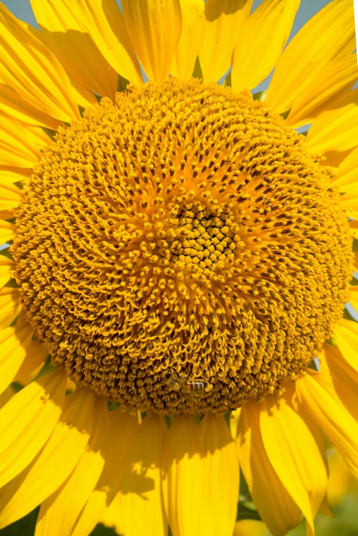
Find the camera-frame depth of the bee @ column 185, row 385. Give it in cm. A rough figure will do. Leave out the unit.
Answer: 26
